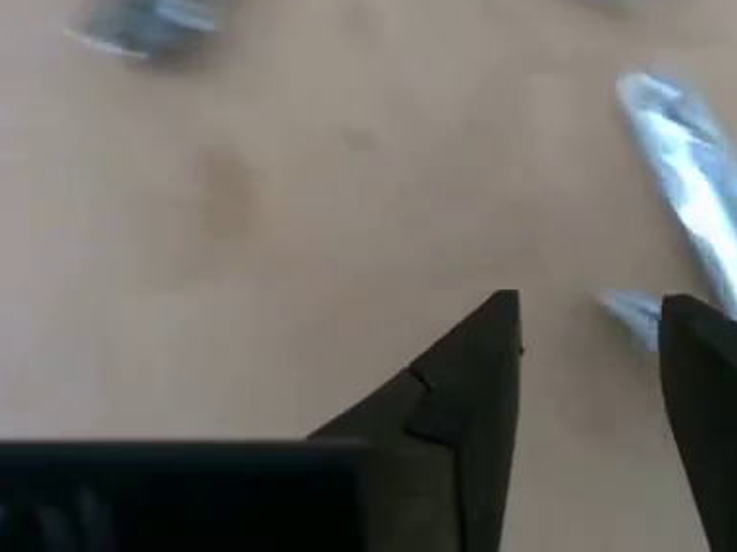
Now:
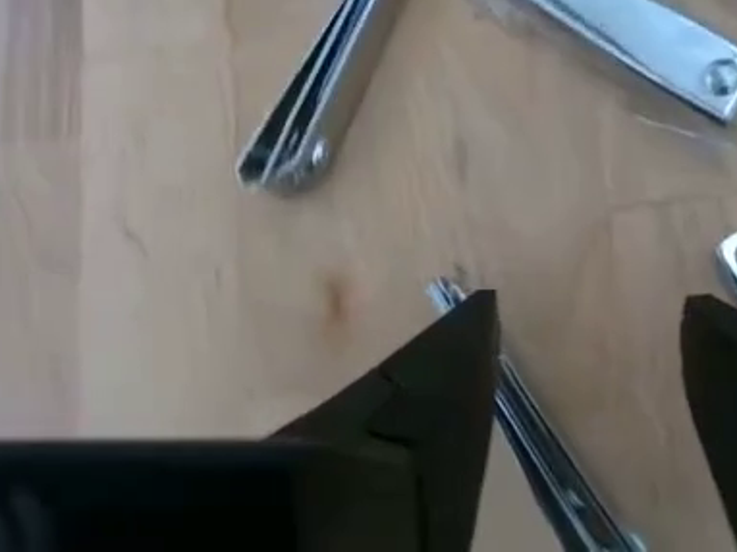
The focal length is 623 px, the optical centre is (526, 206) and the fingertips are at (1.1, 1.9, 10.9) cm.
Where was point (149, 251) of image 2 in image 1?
out of view
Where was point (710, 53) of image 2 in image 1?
out of view
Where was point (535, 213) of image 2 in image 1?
[438, 76]
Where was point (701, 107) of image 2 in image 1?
out of view
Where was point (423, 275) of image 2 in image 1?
[320, 148]
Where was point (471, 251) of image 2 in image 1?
[371, 119]
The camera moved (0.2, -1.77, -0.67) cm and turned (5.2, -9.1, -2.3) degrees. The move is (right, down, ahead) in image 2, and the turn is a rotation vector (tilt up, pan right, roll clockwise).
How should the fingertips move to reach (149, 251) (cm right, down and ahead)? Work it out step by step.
Match in image 1: out of view, so can't triangulate
Estimated depth ~ 16.3 cm
Right of the camera = (x - centre x) * depth / focal length = (149 - 526) * 16.3 / 623 = -9.9 cm
Down from the camera = (y - centre y) * depth / focal length = (251 - 206) * 16.3 / 623 = 1.2 cm
From the fingertips = (right, down, depth) - fingertips = (-9.9, 1.2, 16.3) - (1.1, 1.9, 10.9) = (-11.0, -0.7, 5.4) cm
Between the fingers? no
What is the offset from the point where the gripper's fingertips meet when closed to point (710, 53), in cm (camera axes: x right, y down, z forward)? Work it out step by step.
Match in image 1: out of view, so can't triangulate
Estimated depth ~ 13.5 cm
Right of the camera = (x - centre x) * depth / focal length = (710 - 526) * 13.5 / 623 = 4.0 cm
Down from the camera = (y - centre y) * depth / focal length = (53 - 206) * 13.5 / 623 = -3.3 cm
From the fingertips = (right, down, depth) - fingertips = (4.0, -3.3, 13.5) - (1.1, 1.9, 10.9) = (2.9, -5.2, 2.6) cm
Between the fingers? no
